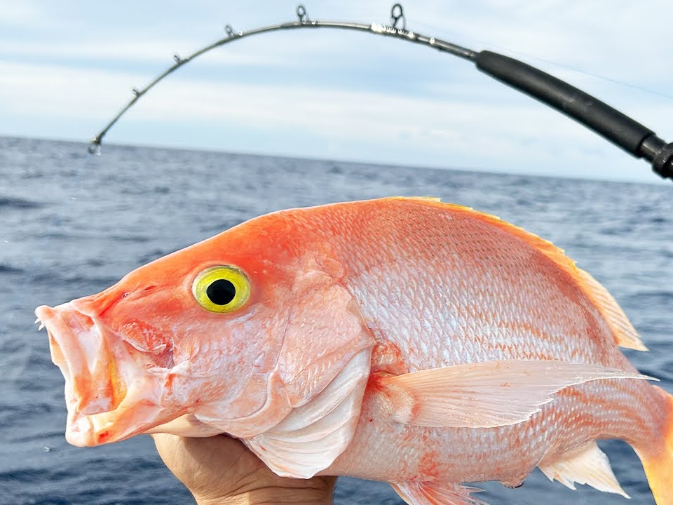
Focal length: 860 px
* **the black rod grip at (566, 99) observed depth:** 38.6 in
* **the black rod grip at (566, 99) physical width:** 1.2 in
